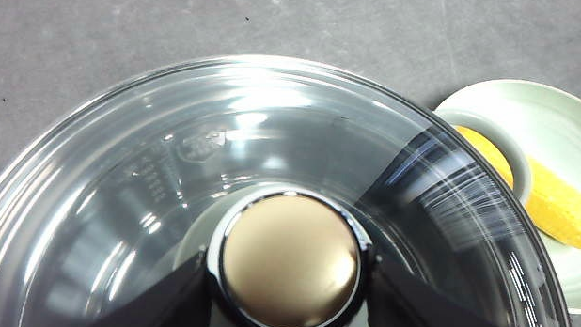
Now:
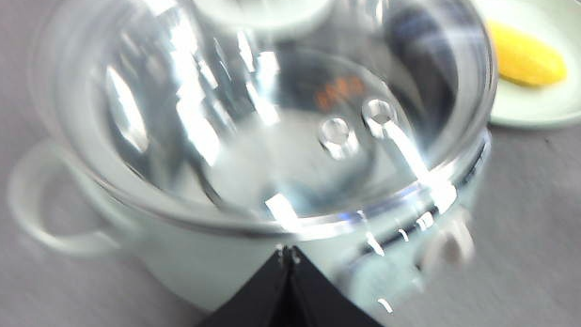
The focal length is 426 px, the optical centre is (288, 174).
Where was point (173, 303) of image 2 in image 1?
out of view
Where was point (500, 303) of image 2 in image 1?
out of view
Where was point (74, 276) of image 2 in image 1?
out of view
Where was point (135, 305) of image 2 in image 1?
out of view
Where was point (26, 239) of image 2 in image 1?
out of view
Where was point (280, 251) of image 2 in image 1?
on the gripper
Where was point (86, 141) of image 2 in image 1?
out of view
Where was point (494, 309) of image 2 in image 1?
out of view
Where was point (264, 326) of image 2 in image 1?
on the gripper
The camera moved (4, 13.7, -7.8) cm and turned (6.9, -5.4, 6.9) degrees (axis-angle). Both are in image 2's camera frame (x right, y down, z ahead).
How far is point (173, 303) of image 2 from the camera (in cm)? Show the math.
Match in image 1: out of view, so can't triangulate
Estimated depth ≈ 30.6 cm
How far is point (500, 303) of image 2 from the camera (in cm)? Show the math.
Match in image 1: out of view, so can't triangulate
Estimated depth ≈ 29.7 cm
